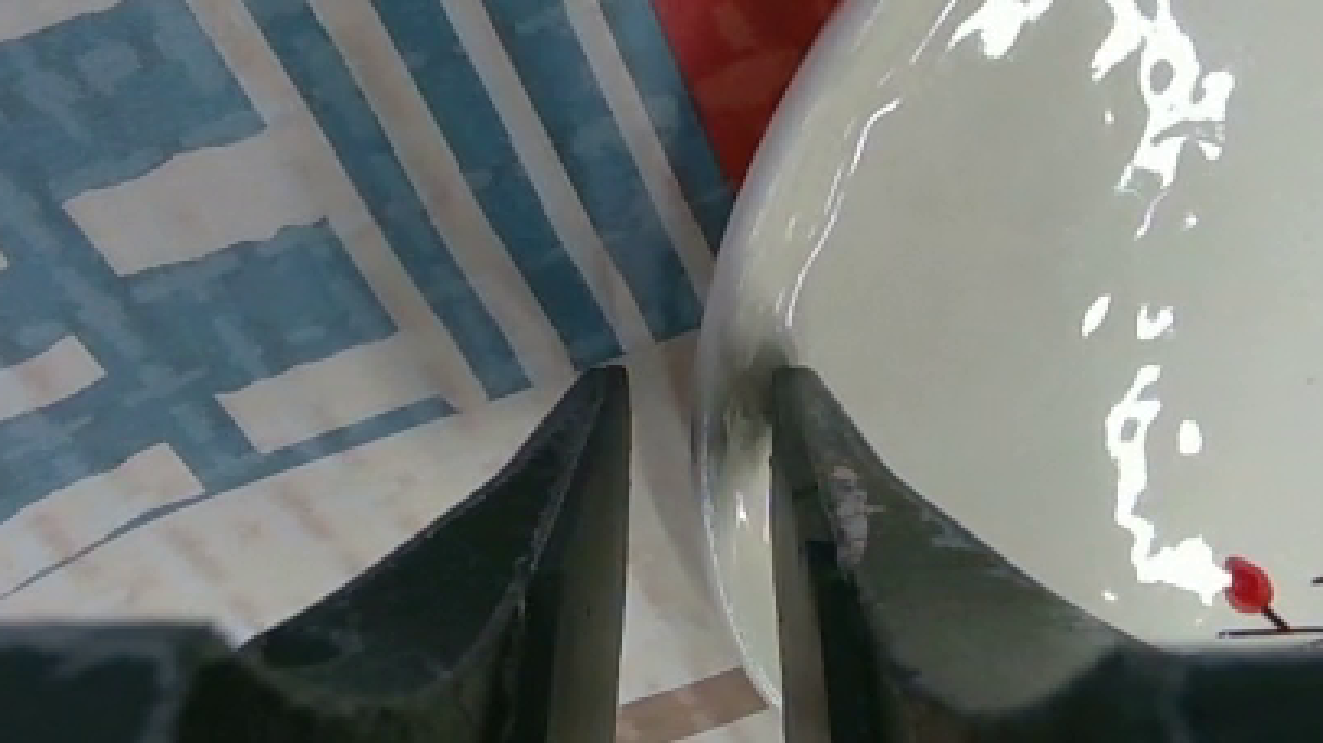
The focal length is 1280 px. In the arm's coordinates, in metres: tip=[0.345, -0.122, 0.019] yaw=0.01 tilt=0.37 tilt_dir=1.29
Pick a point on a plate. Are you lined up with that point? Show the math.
Plate: pixel (1239, 203)
Spot straight below the gripper: (693, 389)
Gap right in the image ≈ 0.062 m
Gap up in the image ≈ 0.021 m
Image right, in the arm's axes = (cos(yaw), sin(yaw)) = (cos(0.01), sin(0.01)) = (1.000, 0.010)
Image up, in the arm's axes = (-sin(yaw), cos(yaw)) = (-0.010, 1.000)
Move = gap right × image right + gap up × image up = 0.062 × (1.000, 0.010) + 0.021 × (-0.010, 1.000) = (0.062, 0.022) m
Target = tip + move = (0.345, -0.122) + (0.062, 0.022) = (0.407, -0.100) m
Length of the move = √(0.062² + 0.022²) = 0.066 m
Lined up (within 0.02 m)? 0.066 ≥ 0.02, so no
